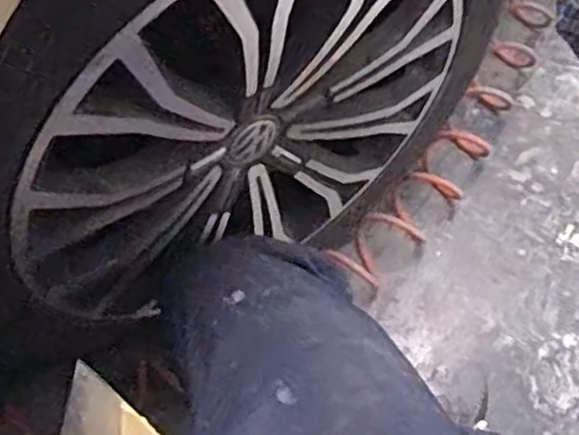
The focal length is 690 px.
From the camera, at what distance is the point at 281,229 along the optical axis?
82.4 centimetres

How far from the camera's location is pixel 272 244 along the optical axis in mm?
717

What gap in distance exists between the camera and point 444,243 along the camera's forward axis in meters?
0.986

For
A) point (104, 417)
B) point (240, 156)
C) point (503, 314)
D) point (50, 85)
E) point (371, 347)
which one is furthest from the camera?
point (503, 314)

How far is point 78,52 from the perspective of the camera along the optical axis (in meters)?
0.452

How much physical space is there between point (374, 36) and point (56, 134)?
0.308 meters

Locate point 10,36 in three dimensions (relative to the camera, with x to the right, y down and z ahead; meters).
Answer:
(-0.167, -0.108, 0.418)

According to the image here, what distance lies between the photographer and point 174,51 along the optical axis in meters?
0.498

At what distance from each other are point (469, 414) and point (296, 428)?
1.285 feet

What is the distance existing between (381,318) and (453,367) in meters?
0.113

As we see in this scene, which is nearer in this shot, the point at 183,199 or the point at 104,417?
the point at 104,417

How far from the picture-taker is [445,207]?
1.008m

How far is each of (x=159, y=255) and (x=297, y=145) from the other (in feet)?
0.605

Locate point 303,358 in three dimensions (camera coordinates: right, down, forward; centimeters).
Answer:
(1.2, 12.3, 60.6)

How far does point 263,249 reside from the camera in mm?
702

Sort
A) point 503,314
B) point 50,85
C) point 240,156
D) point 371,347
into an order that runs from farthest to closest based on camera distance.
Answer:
point 503,314 > point 240,156 > point 371,347 > point 50,85

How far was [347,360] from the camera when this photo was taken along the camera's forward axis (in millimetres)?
606

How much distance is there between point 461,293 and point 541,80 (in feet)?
1.311

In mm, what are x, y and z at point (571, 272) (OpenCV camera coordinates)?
(393, 76, 965)

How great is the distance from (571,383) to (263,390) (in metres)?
0.500

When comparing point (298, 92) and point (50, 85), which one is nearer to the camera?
point (50, 85)

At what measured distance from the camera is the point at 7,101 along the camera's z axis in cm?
44.7

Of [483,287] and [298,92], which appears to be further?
[483,287]
